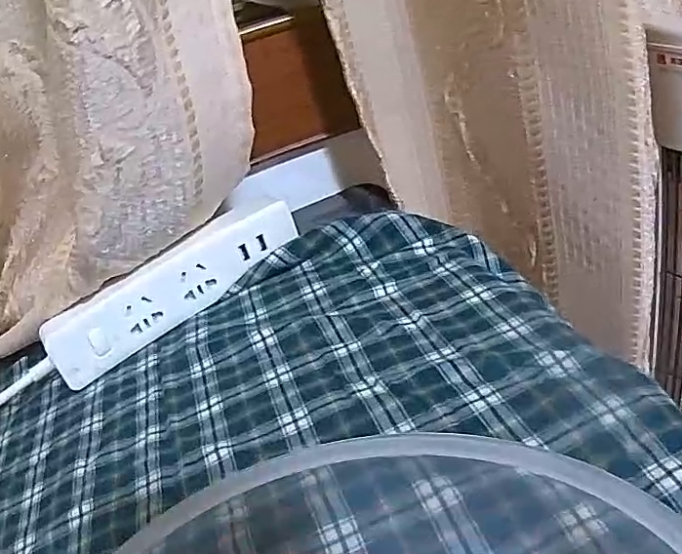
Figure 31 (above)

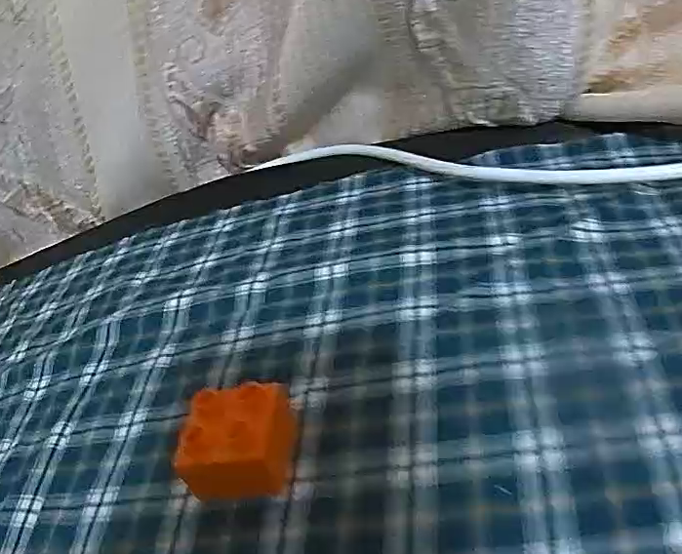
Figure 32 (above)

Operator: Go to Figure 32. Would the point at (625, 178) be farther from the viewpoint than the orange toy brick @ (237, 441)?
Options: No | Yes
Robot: Yes
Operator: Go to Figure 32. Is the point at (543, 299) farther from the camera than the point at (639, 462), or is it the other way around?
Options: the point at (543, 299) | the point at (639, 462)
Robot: the point at (543, 299)
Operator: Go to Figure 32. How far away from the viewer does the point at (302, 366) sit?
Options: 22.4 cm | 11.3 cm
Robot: 22.4 cm
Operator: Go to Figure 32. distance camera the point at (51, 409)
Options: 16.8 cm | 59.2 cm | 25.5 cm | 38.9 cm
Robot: 25.5 cm
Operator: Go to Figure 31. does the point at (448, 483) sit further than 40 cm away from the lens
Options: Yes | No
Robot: No
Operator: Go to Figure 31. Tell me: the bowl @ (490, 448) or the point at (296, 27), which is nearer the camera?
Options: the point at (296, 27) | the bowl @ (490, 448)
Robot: the bowl @ (490, 448)
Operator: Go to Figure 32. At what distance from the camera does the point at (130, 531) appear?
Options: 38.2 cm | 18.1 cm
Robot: 18.1 cm
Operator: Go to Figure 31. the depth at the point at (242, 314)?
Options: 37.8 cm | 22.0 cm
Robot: 37.8 cm
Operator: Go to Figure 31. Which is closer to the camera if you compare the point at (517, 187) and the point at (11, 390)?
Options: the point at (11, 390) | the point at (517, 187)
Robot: the point at (11, 390)
